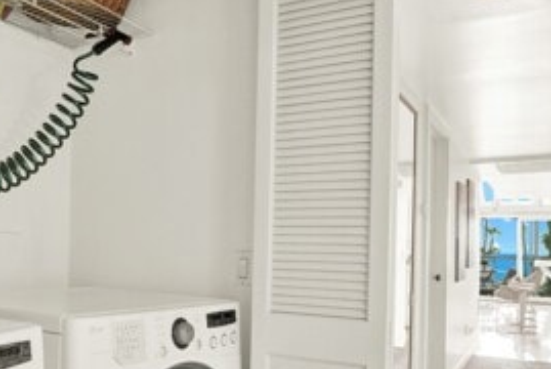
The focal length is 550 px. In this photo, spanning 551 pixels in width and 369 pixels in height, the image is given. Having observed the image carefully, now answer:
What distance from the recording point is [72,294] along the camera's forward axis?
64.1 inches

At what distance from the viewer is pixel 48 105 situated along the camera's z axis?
77.5 inches

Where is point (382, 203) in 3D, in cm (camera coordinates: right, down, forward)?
(28, 6, 154)

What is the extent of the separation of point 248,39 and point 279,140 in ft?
1.25

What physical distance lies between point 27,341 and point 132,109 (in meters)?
1.17

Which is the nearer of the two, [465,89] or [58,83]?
[58,83]

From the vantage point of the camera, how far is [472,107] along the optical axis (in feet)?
13.0

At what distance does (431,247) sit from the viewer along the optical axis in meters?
4.27

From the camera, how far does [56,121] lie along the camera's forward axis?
1.79 m

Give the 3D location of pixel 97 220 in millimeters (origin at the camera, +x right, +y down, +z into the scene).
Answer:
(-669, 138, 2005)

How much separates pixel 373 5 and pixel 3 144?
1242mm

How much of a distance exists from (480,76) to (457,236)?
201 centimetres

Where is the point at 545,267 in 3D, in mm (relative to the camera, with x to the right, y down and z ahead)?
(4544, 1456, 9679)

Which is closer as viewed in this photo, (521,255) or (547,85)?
(547,85)

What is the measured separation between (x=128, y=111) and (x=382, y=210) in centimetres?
100

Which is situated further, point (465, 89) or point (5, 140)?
point (465, 89)

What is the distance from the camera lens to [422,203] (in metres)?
3.73

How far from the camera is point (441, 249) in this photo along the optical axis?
4343 mm

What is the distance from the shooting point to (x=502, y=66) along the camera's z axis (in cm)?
308

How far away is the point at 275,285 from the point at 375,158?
470 mm

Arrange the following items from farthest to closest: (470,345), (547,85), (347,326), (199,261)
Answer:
(470,345)
(547,85)
(199,261)
(347,326)

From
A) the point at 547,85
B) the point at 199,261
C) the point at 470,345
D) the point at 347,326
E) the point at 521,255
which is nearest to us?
the point at 347,326

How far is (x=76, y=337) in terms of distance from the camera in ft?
3.66
